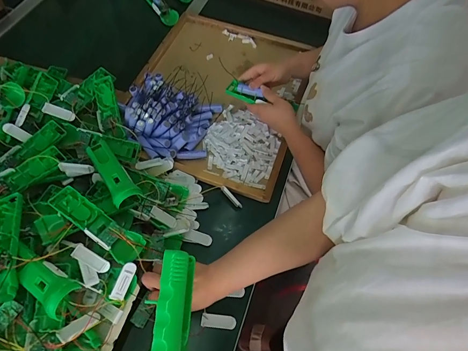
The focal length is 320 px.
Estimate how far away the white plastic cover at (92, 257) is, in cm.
49.3
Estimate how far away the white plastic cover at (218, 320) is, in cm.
54.4
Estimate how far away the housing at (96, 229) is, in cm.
51.0
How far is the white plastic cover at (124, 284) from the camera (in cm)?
48.2
